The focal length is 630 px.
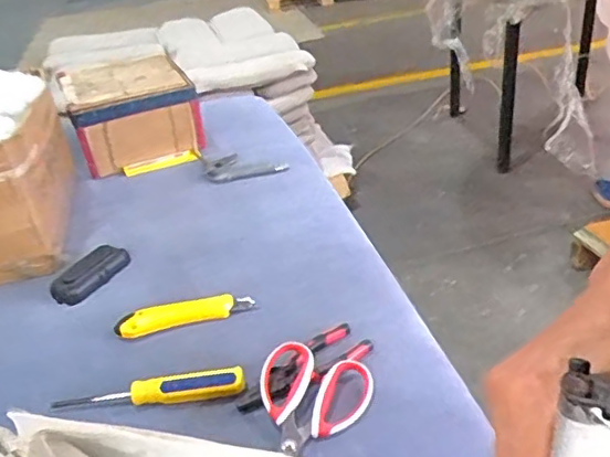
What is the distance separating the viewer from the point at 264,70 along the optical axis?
82.33 inches

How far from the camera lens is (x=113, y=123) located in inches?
41.73

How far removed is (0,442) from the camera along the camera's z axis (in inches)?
14.26

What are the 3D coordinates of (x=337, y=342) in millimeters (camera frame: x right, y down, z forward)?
(36, 127, 696)

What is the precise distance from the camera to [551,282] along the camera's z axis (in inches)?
73.74

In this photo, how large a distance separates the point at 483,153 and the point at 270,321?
2156 millimetres

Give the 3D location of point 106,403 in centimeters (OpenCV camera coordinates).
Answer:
(-20.6, 18.2, 65.2)

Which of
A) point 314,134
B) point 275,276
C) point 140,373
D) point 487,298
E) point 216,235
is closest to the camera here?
point 140,373

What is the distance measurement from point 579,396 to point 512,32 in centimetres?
224.6

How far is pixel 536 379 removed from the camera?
26.7cm

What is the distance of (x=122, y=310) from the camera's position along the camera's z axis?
77.1 centimetres

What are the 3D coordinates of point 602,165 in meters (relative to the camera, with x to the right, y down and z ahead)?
(1.078, -0.230, 2.276)

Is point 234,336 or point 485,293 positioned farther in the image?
point 485,293

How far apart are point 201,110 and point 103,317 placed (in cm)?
53.6

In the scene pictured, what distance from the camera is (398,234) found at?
2.272 metres

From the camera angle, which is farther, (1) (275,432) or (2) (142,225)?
(2) (142,225)

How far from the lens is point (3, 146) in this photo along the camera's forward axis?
767 millimetres

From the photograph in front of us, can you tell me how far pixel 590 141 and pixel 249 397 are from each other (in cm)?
202.2

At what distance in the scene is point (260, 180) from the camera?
3.443 ft

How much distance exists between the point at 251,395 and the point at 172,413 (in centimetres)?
8.0

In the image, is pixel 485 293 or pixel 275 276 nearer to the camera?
pixel 275 276

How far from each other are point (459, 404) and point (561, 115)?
182.8 centimetres

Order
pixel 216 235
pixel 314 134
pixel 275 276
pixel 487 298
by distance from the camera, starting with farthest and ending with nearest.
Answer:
pixel 314 134, pixel 487 298, pixel 216 235, pixel 275 276
